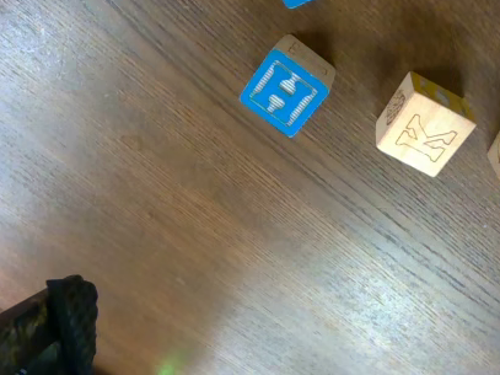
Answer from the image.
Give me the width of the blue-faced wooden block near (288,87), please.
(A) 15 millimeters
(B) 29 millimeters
(B)

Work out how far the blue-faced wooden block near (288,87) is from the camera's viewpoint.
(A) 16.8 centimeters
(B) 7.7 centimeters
(A)

